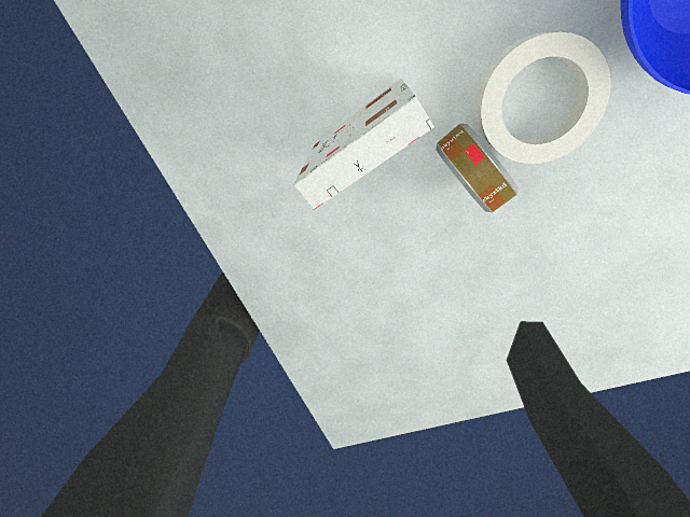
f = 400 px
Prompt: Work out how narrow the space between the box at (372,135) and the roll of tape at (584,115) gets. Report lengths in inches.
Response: Approximately 2.3 inches.

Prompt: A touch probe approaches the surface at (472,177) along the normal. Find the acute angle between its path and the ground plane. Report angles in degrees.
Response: Approximately 74°.

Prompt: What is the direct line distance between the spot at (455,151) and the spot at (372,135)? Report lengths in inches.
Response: Approximately 4.2 inches.

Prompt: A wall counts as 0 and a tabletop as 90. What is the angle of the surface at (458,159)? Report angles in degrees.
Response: Approximately 47°.

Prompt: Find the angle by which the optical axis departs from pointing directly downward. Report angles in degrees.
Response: Approximately 29°.

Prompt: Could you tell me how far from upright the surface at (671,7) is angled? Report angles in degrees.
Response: Approximately 90°.

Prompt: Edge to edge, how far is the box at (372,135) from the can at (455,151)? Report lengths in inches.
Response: Approximately 1.5 inches.

